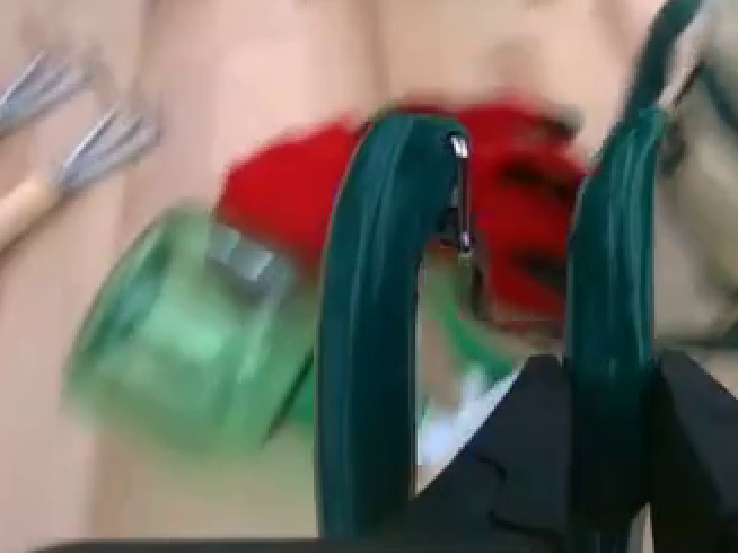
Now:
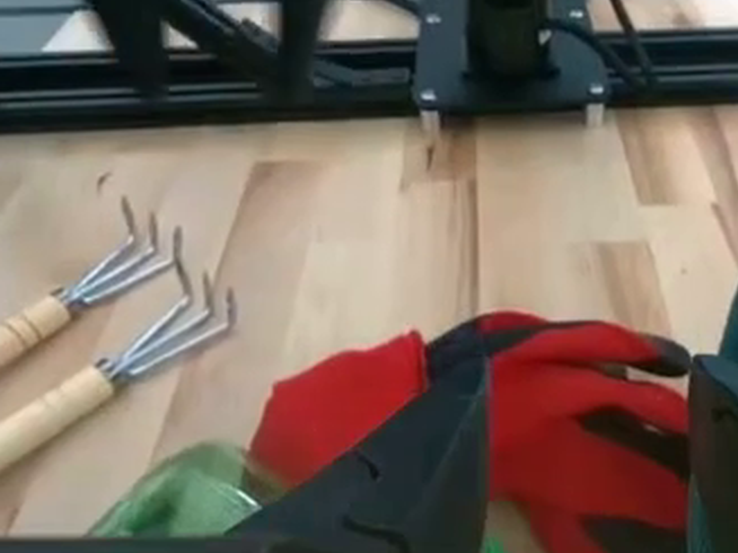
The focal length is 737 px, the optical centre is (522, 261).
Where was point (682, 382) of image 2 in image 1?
[577, 145]
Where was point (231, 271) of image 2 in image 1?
[150, 83]
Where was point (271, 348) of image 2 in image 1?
[207, 149]
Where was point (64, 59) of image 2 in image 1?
out of view
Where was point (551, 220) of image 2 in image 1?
[451, 21]
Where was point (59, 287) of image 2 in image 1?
out of view
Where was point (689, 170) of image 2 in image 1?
out of view
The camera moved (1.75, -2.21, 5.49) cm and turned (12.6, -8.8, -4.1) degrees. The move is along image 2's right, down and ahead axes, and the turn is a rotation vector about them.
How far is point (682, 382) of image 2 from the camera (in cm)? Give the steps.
Same point in image 1: (577, 145)
Lens distortion: small
Without the rotation = (577, 145) rotated by (-12.6, 8.8, 4.1) degrees = (695, 316)
Disparity in y = 316 - 382 = -66 px
Pixels from centre = 316 - 261 = 55 px
Depth = (focal length * move down - pixels from centre * move ahead) / disparity = (737 * (-2.21) - 55 * 5.49) / (-66) = (-1628.77 - 301.95) / (-66) = -1930.72 / (-66) = 29.3 cm
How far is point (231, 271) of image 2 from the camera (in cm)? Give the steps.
Same point in image 1: (150, 83)
Lens distortion: small
Without the rotation = (150, 83) rotated by (-12.6, 8.8, 4.1) degrees = (298, 234)
Disparity in x = 298 - 231 = 67 px
Pixels from centre = 298 - 522 = -224 px
Depth = (focal length * move right - pixels from centre * move ahead) / disparity = (737 * 1.75 - (-224) * 5.49) / 67 = (1289.75 - (-1229.76)) / 67 = 2519.51 / 67 = 37.6 cm
